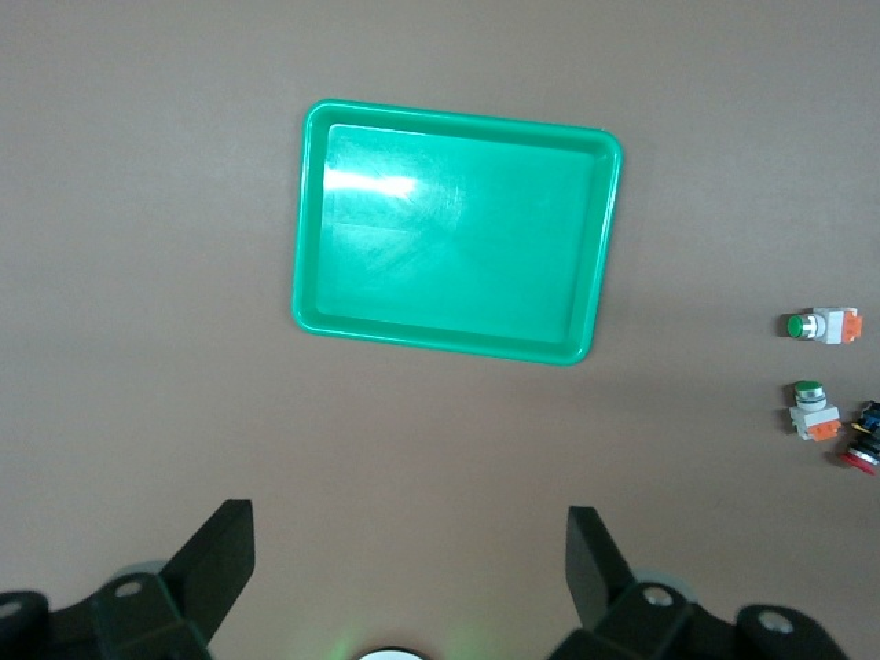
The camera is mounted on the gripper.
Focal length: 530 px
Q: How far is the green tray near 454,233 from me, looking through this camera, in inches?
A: Approx. 23.6 inches
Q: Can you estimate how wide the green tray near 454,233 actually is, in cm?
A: Approx. 33.3 centimetres
